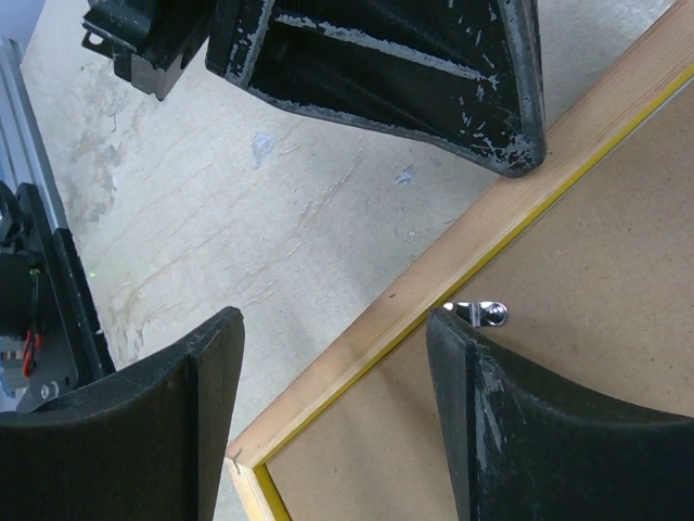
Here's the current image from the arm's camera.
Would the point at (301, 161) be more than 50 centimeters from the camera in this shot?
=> No
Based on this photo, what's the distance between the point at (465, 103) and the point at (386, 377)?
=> Looks like 9.5 centimeters.
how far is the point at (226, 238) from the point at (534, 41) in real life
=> Looks like 17.7 centimeters.
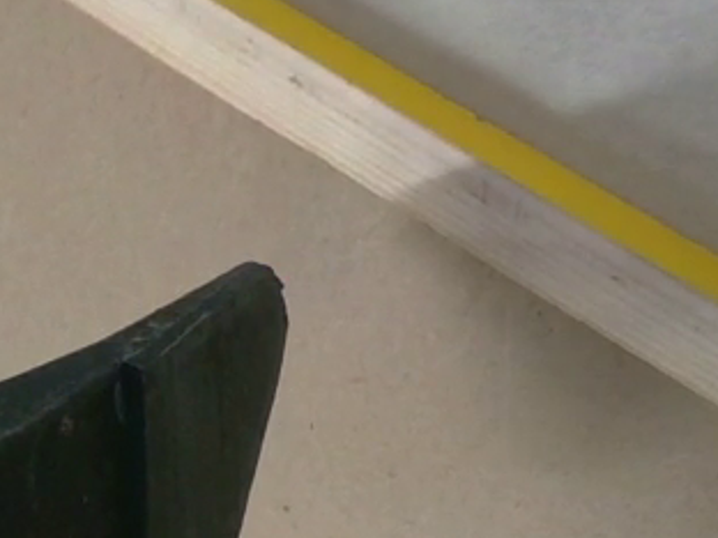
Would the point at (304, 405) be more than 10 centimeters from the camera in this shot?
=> Yes
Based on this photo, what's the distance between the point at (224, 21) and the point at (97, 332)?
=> Looks like 8.0 centimeters.
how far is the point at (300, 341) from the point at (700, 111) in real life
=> Looks like 9.1 centimeters.
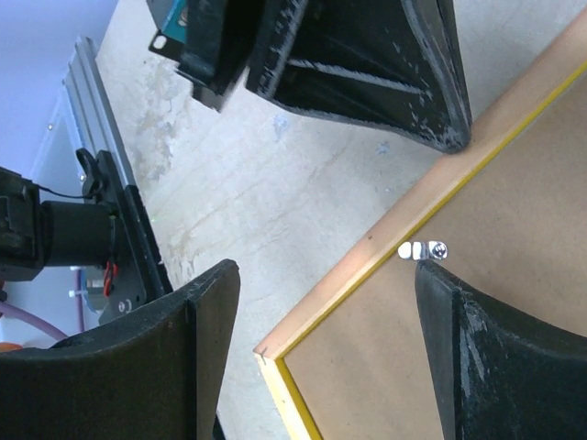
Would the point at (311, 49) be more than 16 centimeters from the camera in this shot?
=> No
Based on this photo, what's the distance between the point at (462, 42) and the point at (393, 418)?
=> Looks like 17.9 centimeters.
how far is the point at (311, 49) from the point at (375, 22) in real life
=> Looks like 2.1 centimeters.
